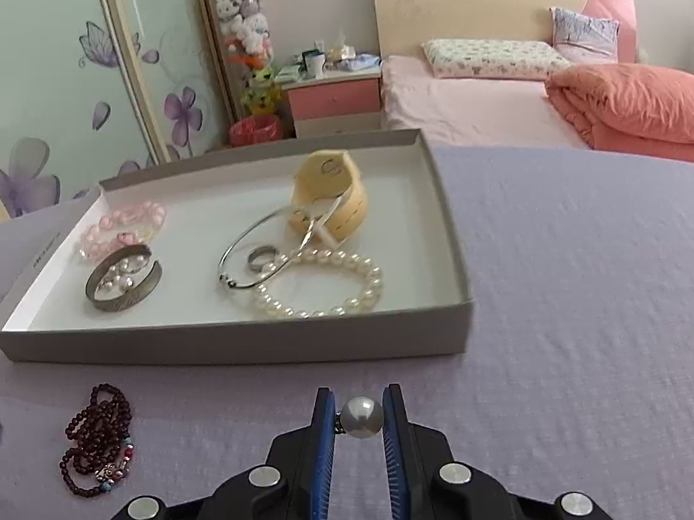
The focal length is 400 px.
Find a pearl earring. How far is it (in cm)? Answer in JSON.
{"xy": [362, 416], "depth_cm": 11.9}
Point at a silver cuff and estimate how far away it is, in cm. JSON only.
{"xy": [125, 284], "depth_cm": 24.4}
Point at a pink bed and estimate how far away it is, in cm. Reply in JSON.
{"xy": [489, 107], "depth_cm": 121.0}
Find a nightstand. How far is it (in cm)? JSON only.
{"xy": [338, 104], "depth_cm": 173.4}
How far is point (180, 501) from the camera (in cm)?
14.7
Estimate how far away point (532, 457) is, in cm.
14.7
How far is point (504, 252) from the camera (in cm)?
23.9
